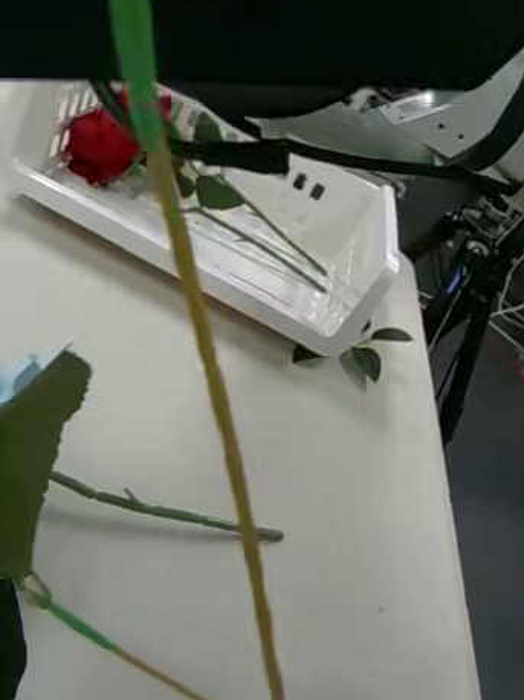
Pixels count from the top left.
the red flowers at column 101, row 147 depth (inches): 23.0
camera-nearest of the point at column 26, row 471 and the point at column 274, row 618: point at column 26, row 471
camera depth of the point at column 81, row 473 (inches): 14.7
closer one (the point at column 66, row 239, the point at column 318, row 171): point at column 66, row 239
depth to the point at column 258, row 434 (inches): 18.6
